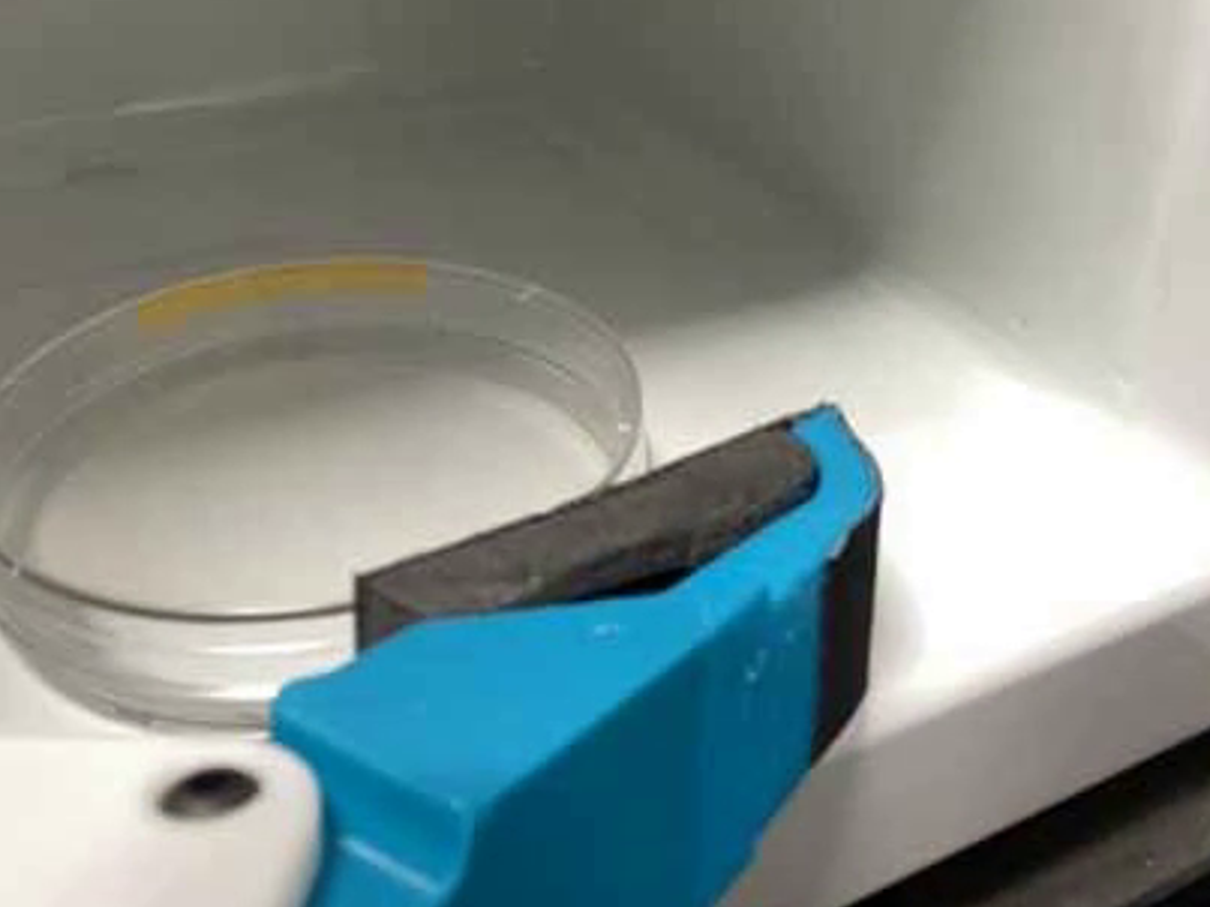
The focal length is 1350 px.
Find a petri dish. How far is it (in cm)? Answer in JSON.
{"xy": [181, 479], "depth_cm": 21.4}
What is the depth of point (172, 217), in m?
0.33
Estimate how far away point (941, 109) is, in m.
0.27
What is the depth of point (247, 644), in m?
0.17
